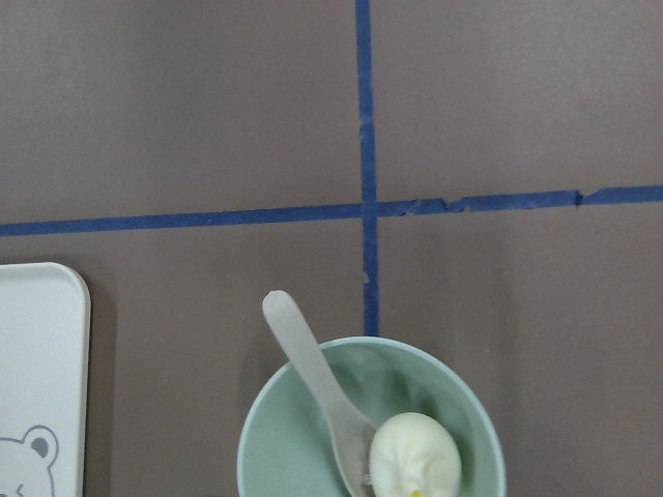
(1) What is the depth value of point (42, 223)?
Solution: It's 36.8 cm away.
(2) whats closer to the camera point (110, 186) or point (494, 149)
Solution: Point (494, 149), by the look of it.
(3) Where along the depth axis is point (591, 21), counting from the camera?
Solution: Roughly 30.1 cm.
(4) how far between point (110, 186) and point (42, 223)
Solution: Around 6.3 cm, point to point.
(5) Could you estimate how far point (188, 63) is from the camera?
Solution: About 35.9 cm from the camera.
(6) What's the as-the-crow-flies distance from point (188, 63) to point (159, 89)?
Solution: Around 2.9 cm.
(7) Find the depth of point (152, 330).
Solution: Looks like 33.8 cm.
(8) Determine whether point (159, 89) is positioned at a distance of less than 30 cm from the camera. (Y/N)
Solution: N
